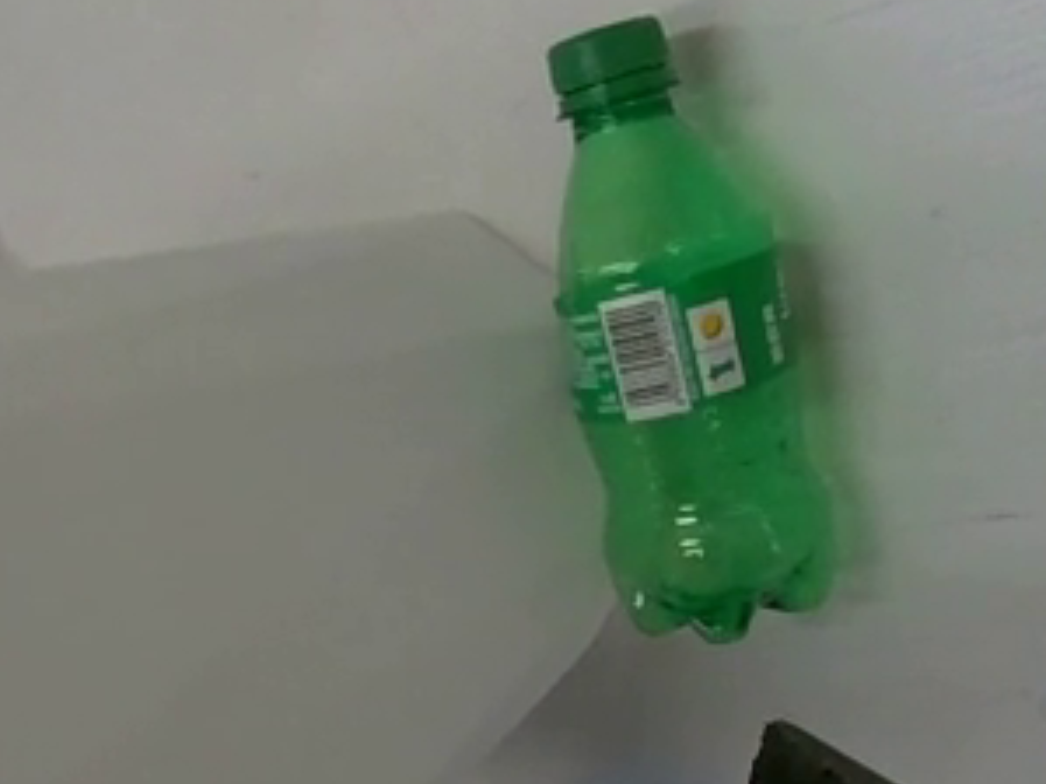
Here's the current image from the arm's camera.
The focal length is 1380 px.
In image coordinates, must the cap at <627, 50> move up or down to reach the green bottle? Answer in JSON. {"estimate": "down"}
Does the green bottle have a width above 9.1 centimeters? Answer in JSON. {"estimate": false}
